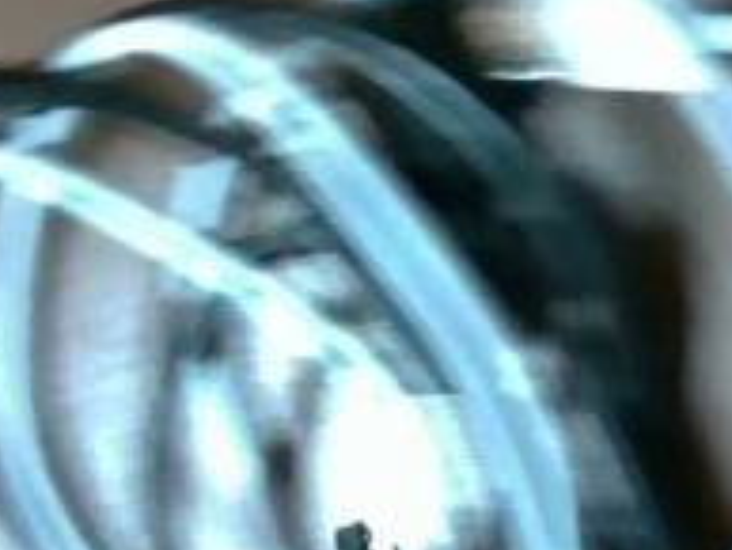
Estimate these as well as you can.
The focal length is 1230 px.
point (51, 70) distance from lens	17.3 centimeters
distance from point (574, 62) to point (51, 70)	7.1 centimeters
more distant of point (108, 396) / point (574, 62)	Point (108, 396)
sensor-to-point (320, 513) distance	15.0 centimeters
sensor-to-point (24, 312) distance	17.5 centimeters
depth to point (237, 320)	15.4 centimeters
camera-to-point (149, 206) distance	16.1 centimeters
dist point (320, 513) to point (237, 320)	2.5 centimeters
